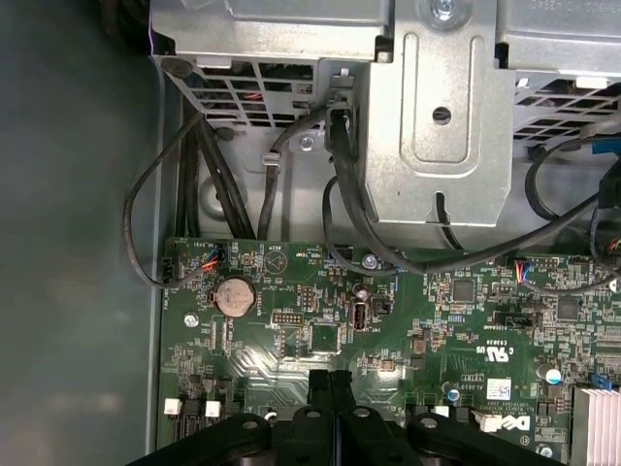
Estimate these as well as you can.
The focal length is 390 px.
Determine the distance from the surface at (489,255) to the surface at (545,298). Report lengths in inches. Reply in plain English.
I get 1.7 in.
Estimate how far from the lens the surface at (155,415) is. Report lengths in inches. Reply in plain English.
Its depth is about 8.0 in.
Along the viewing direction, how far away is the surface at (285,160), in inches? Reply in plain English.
About 8.7 in.
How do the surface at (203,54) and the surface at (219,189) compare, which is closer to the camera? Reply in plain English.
The nearer one is the surface at (203,54).
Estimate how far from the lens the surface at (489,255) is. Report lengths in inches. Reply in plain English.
It's about 7.8 in away.
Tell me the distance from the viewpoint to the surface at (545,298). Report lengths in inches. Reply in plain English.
It's roughly 8.2 in from the lens.
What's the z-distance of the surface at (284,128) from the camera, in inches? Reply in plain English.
Maybe 8.4 in.
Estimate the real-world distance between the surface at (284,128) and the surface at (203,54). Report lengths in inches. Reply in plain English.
Best guess: 3.5 in.
